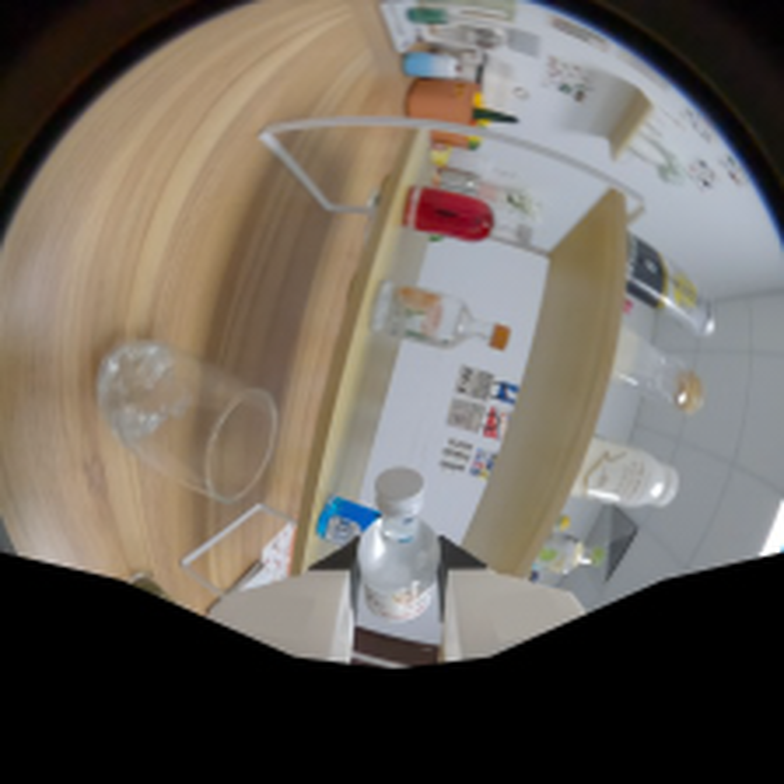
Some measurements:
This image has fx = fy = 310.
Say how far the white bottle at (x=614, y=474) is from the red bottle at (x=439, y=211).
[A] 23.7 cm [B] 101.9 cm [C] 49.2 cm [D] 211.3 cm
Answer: A
